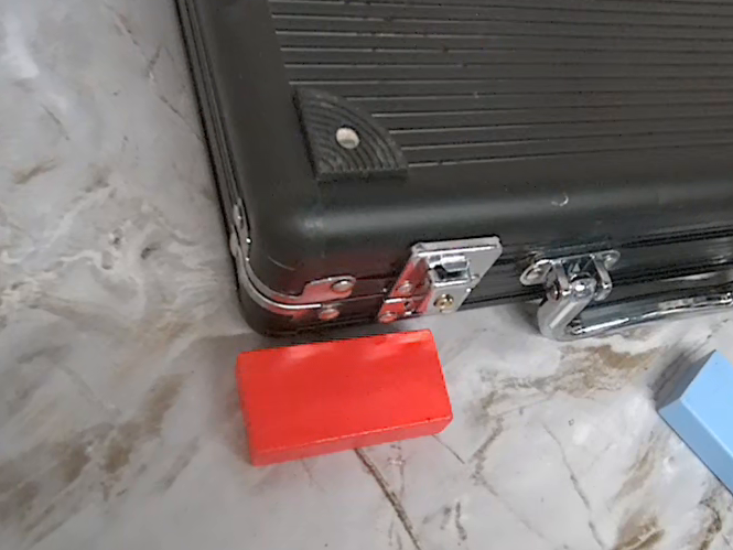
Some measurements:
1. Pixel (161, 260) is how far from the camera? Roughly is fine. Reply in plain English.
About 0.24 m from the camera.
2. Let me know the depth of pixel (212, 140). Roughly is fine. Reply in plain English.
The camera is 0.24 m from pixel (212, 140).
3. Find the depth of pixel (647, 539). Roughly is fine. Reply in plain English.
About 0.24 m.
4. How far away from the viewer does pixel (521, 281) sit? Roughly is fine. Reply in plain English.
That's 0.24 m.
